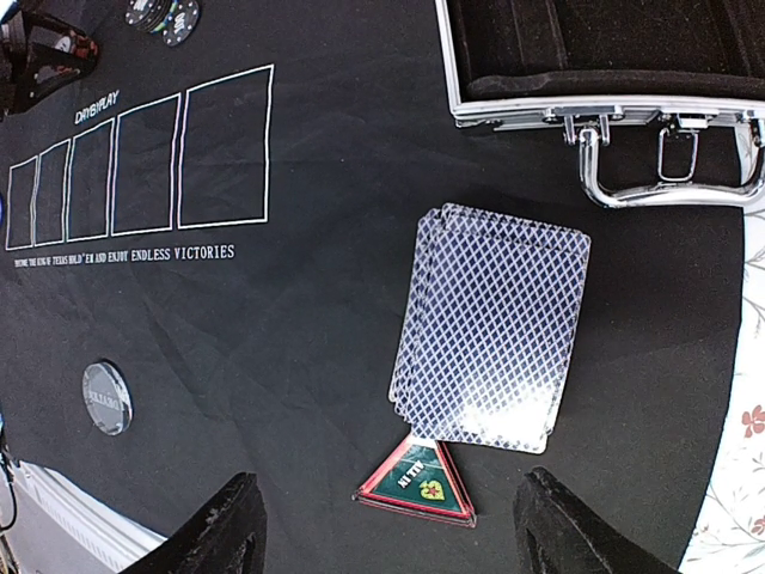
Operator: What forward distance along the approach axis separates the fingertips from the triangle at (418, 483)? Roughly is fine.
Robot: 7 centimeters.
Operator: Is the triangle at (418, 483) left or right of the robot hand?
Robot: Easy: right.
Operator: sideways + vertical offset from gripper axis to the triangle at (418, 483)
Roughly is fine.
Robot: Go 2 centimeters right and 9 centimeters down.
